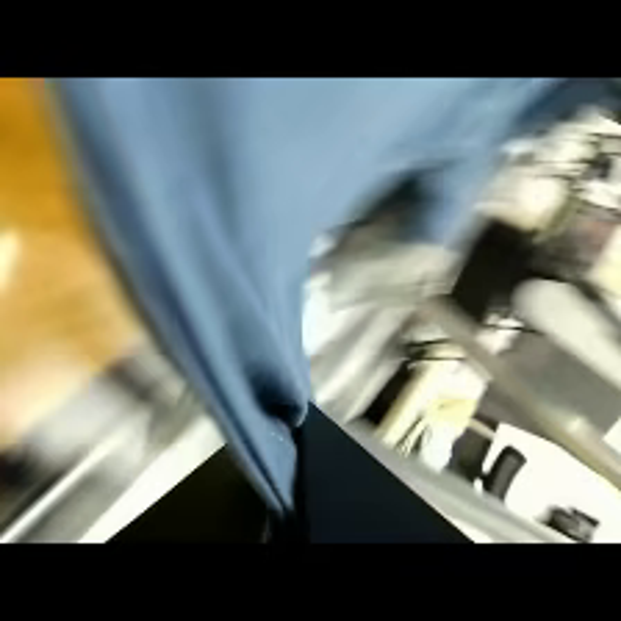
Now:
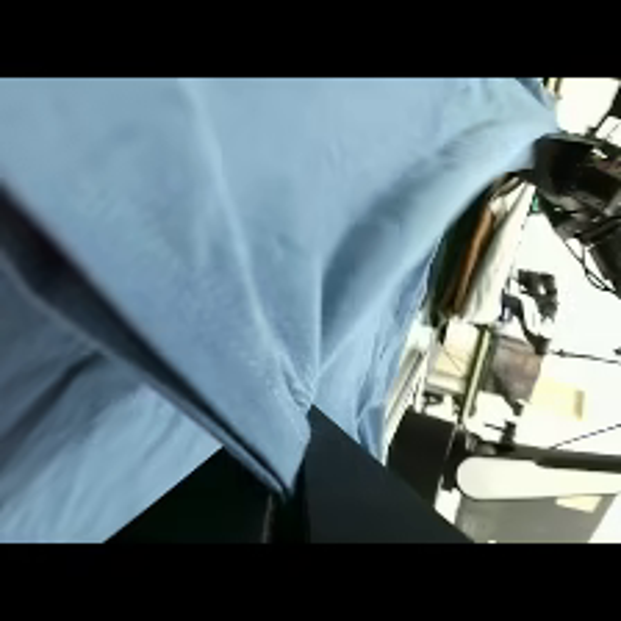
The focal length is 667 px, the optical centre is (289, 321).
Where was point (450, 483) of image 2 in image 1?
[501, 301]
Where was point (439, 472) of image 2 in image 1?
[491, 286]
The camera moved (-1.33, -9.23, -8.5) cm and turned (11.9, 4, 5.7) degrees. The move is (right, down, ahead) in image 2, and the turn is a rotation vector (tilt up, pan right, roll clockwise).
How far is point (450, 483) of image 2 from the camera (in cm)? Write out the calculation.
In image 1: (501, 301)
Lens distortion: small
With the camera's turn undone = (501, 301) rotated by (-11.9, -4, -5.7) degrees = (457, 421)
Disparity in y = 421 − 483 = -62 px
Pixels from centre = 421 − 321 = 100 px
Depth = (focal length × move down − pixels from centre × move ahead) / disparity = (667 × (-9.23) − 100 × (-8.5)) / (-62) = (-6156.41 − (-850)) / (-62) = -5306.41 / (-62) = 85.6 cm
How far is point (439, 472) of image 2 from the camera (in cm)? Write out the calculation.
In image 1: (491, 286)
Lens distortion: small
With the camera's turn undone = (491, 286) rotated by (-11.9, -4, -5.7) degrees = (445, 407)
Disparity in y = 407 − 472 = -65 px
Pixels from centre = 407 − 321 = 86 px
Depth = (focal length × move down − pixels from centre × move ahead) / disparity = (667 × (-9.23) − 86 × (-8.5)) / (-65) = (-6156.41 − (-731)) / (-65) = -5425.41 / (-65) = 83.5 cm
